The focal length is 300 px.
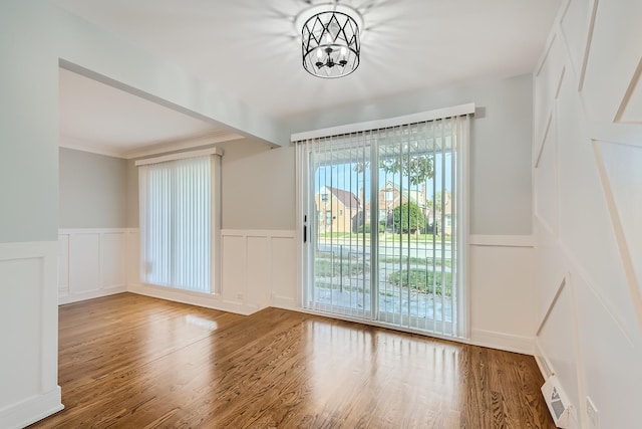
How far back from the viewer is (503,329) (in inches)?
103

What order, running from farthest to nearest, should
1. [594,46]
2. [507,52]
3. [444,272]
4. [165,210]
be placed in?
[165,210] → [444,272] → [507,52] → [594,46]

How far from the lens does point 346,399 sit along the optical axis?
6.24ft

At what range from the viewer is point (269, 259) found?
12.7 ft

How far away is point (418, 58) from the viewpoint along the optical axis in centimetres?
233

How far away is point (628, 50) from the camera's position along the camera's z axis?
103 centimetres

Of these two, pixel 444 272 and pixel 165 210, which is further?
pixel 165 210

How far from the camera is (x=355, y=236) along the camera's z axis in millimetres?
3268

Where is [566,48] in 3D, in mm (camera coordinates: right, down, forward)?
(1392, -939, 1685)

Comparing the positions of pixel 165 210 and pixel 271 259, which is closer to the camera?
pixel 271 259

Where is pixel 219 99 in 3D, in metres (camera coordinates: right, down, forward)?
(-0.98, -1.10, 2.85)

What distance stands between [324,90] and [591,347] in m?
2.68

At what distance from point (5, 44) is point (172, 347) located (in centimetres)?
247

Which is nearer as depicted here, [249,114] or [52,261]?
[52,261]

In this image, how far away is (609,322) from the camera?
46.1 inches

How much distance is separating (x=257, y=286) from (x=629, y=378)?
11.5 ft

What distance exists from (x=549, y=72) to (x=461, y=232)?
4.47 feet

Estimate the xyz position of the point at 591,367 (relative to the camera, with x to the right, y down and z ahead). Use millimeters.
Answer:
(1223, 690, 1343)

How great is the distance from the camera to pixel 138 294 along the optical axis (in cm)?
500

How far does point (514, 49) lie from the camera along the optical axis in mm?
2215

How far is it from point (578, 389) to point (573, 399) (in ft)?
0.41

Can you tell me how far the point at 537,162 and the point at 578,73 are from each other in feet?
3.32

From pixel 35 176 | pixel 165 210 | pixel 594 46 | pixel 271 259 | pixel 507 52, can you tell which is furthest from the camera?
pixel 165 210
